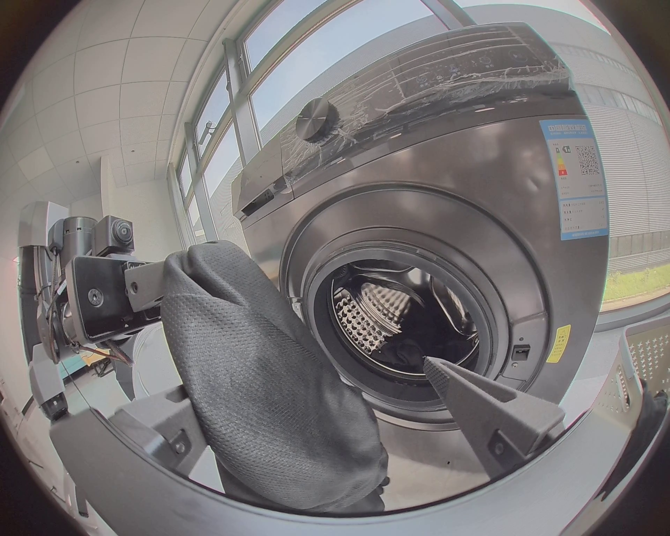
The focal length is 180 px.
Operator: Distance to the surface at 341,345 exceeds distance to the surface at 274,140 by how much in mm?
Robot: Roughly 135 millimeters
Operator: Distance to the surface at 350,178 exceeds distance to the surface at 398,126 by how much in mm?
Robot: Roughly 55 millimeters
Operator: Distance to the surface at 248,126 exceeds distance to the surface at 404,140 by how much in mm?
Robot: Roughly 956 millimeters
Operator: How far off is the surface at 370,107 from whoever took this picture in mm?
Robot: Roughly 150 millimeters
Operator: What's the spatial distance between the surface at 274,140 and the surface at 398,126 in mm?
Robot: Roughly 209 millimeters
